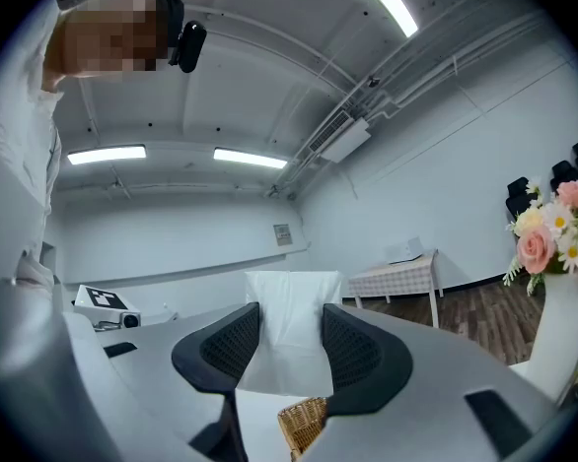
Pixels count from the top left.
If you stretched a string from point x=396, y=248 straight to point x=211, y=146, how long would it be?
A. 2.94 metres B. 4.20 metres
A
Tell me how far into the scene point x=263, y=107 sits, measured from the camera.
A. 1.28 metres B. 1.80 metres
B
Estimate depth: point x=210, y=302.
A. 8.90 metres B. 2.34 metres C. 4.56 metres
B
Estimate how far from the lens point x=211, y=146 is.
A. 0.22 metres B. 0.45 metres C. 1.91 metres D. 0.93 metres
C
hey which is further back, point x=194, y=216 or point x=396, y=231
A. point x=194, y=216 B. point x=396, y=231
A
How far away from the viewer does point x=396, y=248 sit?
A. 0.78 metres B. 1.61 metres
B
